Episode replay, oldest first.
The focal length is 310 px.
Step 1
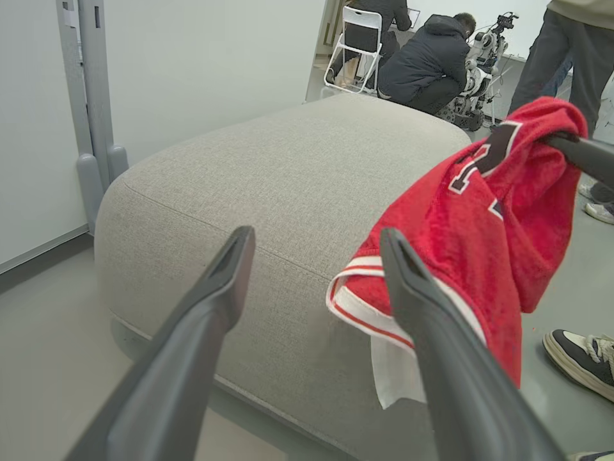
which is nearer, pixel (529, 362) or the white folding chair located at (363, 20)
pixel (529, 362)
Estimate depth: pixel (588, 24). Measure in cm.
121.6 centimetres
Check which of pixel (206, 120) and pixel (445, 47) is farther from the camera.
pixel (445, 47)
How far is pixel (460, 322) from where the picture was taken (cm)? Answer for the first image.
7.1 centimetres
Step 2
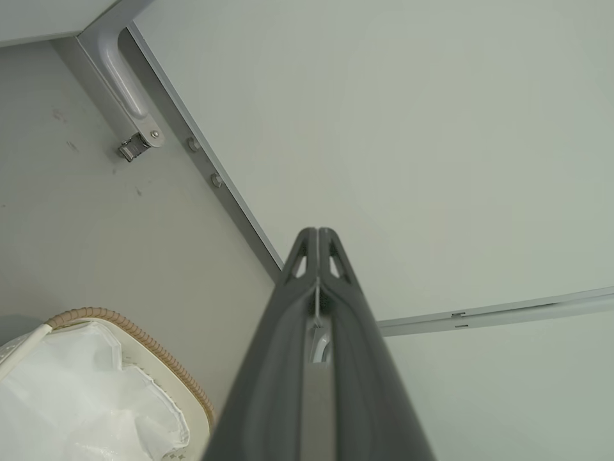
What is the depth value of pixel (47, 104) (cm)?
47.1 centimetres
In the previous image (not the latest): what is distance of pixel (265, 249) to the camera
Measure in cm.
34.4 centimetres
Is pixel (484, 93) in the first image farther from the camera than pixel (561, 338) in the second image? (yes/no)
yes
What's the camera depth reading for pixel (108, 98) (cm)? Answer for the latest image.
57.0 centimetres
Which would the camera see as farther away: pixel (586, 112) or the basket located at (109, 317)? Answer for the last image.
pixel (586, 112)
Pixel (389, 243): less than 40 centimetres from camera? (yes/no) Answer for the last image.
no
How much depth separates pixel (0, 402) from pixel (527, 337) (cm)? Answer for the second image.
53.0 centimetres
